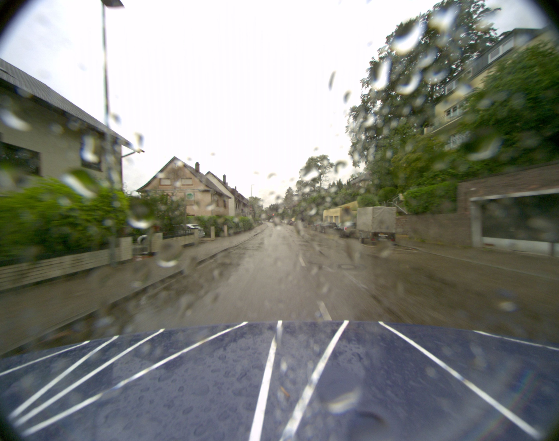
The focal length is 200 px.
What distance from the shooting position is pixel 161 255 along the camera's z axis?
922 cm

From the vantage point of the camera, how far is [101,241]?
6094 mm

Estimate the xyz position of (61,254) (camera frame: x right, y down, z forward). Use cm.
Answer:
(-613, 89, 549)

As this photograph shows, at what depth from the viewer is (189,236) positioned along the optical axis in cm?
1208

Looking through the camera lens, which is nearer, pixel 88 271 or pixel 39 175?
pixel 88 271

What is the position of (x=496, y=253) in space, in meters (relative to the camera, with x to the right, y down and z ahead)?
(9.82, 1.39, 8.92)

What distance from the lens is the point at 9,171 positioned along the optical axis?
765 centimetres

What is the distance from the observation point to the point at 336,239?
17.4 metres

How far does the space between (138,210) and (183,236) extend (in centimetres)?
341

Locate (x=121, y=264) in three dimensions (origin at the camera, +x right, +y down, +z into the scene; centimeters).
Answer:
(-566, 149, 700)

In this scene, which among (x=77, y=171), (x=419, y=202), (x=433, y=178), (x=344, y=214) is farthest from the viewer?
(x=344, y=214)

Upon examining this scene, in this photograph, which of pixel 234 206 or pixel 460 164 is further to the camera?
pixel 234 206

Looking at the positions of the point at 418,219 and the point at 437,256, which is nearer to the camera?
the point at 437,256

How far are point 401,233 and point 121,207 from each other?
19.5 meters

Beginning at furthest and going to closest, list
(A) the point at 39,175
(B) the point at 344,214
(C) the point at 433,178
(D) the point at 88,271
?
(B) the point at 344,214, (C) the point at 433,178, (A) the point at 39,175, (D) the point at 88,271

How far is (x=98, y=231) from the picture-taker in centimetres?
599

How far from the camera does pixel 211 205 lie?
28.4m

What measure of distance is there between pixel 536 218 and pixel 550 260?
1572mm

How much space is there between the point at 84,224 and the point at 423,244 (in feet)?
53.7

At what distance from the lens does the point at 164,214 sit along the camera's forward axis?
418 inches

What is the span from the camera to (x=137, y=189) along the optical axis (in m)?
27.8

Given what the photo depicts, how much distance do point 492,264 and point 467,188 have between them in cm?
422

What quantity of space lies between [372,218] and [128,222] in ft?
39.2
